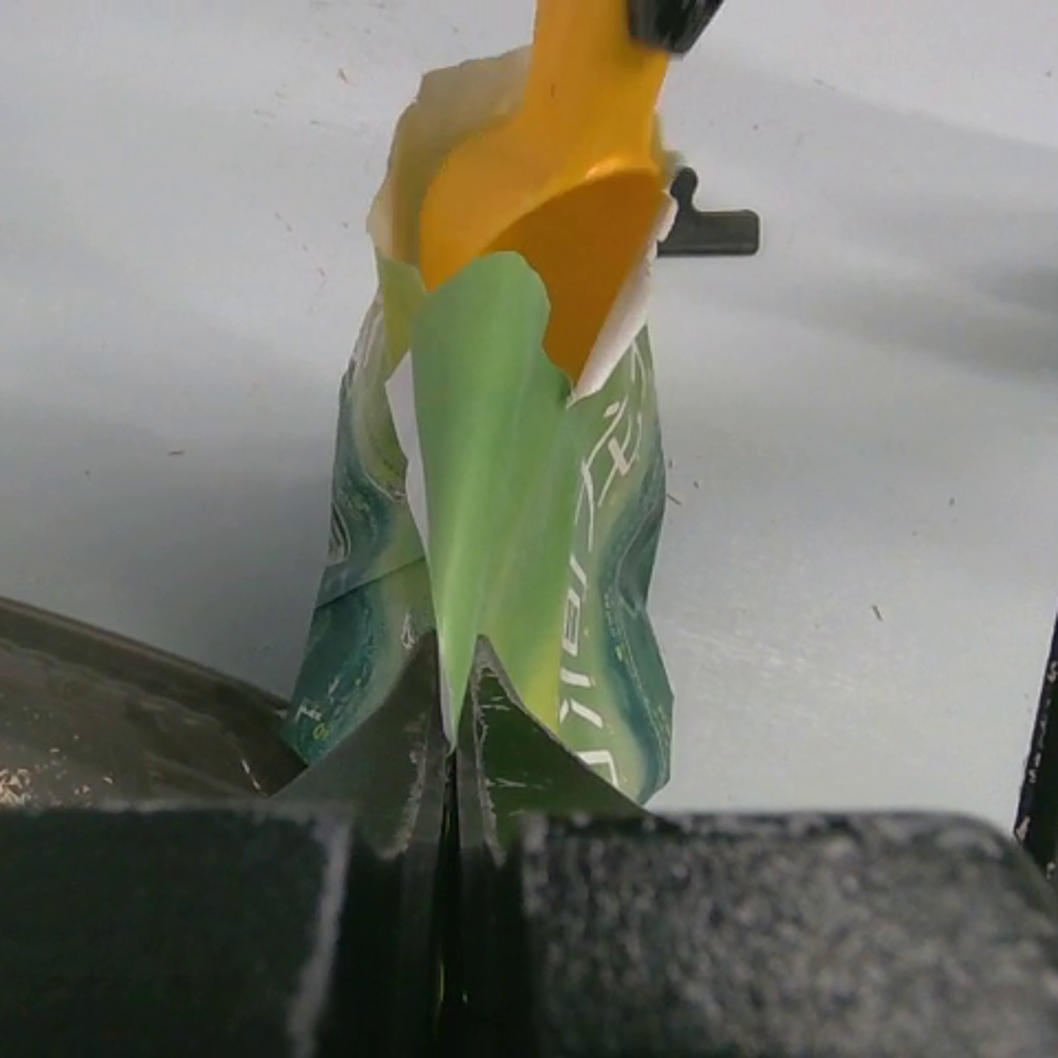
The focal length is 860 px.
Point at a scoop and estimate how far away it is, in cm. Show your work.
Position in the image: (558, 186)
Opposite edges: (487, 128), (655, 220)
Apparent span = sqrt((655 - 487)^2 + (220 - 128)^2) = 192 px
True span: about 4.6 cm
Distance from the camera = focal length * true span / apparent span = 860 * 4.6 / 192 = 20.6 cm
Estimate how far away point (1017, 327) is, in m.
0.440
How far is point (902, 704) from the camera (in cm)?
39.2
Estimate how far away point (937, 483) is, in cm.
42.0
